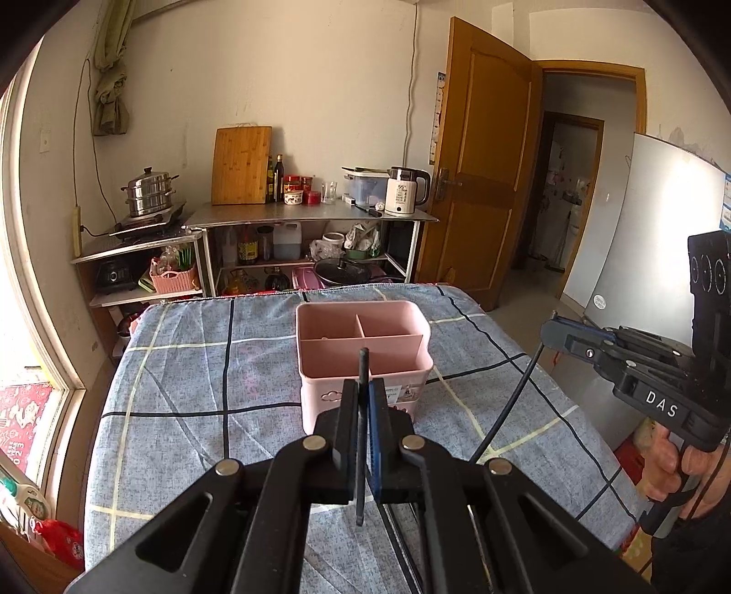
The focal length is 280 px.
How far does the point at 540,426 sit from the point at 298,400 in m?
0.375

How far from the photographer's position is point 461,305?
0.646 metres

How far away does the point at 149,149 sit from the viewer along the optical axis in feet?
3.323

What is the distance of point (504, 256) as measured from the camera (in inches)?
71.00

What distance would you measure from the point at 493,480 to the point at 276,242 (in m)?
1.563

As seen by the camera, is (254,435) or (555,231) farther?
(555,231)

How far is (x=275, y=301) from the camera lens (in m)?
0.577

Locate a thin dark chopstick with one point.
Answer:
[362, 439]

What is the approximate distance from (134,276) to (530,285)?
341.7 cm

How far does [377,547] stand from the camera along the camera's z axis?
21.5 cm

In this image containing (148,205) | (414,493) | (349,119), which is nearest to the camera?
(414,493)

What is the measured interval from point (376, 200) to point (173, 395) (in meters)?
1.366

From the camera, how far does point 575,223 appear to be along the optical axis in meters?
2.959

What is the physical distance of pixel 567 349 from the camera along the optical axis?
0.458 ft

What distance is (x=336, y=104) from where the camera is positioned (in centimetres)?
125.8

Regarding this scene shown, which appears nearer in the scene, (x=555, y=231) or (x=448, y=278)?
(x=448, y=278)

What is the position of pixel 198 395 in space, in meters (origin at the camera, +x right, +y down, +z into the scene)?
(-0.235, 0.117, 0.347)

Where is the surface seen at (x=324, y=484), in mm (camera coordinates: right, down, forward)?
(-10, 47, 68)
